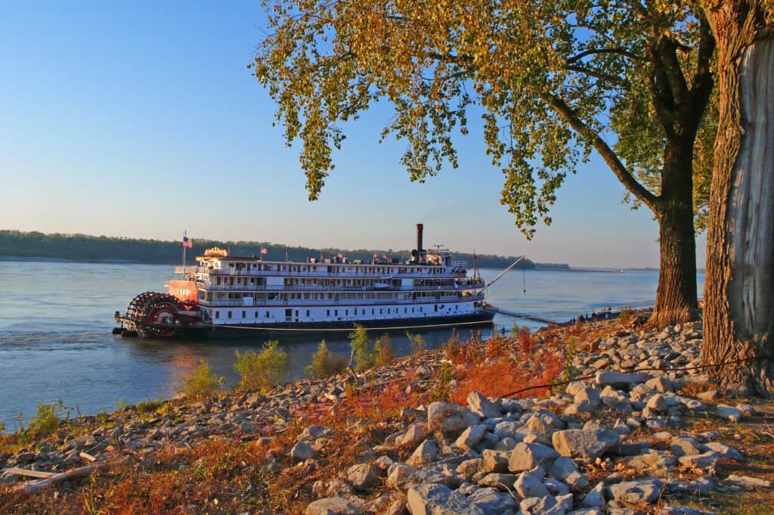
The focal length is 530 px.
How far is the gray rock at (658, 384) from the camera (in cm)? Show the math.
Edges: (647, 380), (674, 389)
Actual size: about 32.2 cm
Size in the image = sqrt((674 - 647)^2 + (389 - 380)^2) = 28 px
Distance from the camera = focal length * actual size / size in the image = 530 * 32.2 / 28 = 609.5 cm
